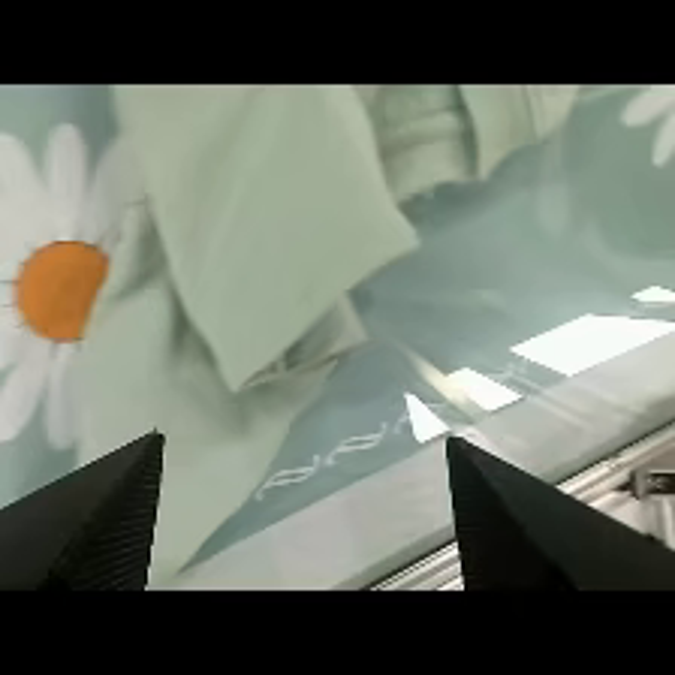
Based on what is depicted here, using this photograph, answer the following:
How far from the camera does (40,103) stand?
25.9 centimetres

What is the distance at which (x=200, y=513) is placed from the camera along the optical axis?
31.5 centimetres

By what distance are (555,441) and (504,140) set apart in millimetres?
161

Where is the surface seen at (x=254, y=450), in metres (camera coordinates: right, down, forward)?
(-0.026, 0.045, 0.319)

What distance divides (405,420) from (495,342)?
59mm

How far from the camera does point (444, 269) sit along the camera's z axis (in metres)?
0.33

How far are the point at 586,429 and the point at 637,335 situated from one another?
0.06 metres

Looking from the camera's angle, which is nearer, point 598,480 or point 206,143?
point 206,143

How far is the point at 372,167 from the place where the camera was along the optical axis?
30.0 cm

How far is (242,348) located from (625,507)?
24.8 cm

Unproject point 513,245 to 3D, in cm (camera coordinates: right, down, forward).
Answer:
(9.5, -4.9, 34.3)

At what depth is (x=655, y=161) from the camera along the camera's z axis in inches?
14.21

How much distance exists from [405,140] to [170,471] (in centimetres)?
17.3

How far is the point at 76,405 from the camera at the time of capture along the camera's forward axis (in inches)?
11.27

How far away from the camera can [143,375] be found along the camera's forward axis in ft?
0.96

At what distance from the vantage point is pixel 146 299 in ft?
0.94

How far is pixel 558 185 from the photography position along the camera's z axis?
13.55 inches

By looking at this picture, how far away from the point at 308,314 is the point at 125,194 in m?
0.09

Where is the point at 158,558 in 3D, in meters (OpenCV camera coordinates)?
(-0.067, 0.091, 0.313)
